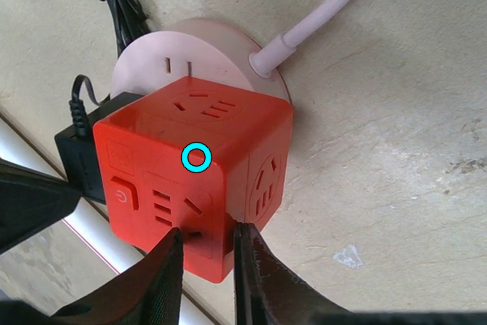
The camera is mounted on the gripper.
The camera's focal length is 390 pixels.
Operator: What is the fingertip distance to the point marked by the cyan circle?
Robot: 3.6 cm.
